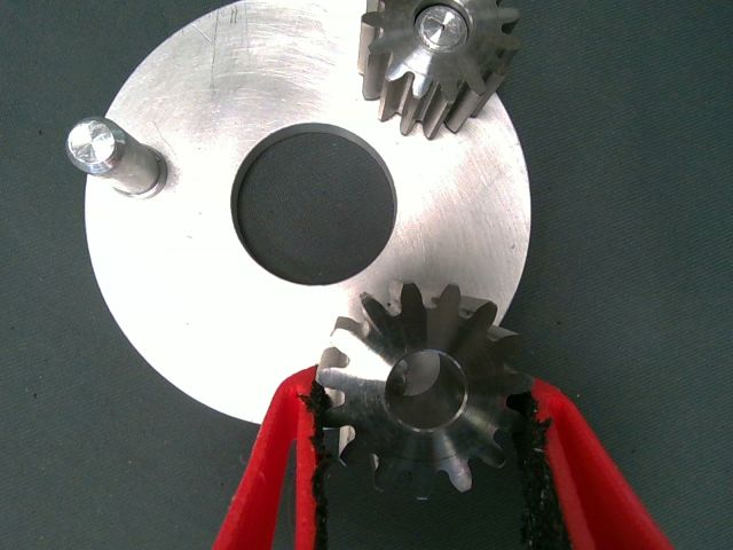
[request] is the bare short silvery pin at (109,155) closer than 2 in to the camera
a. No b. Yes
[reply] a.
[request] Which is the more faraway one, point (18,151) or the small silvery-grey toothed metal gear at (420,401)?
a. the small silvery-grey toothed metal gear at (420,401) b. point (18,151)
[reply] b.
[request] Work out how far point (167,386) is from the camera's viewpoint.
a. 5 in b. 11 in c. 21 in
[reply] a.
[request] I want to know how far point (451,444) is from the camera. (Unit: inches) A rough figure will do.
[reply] 3 in
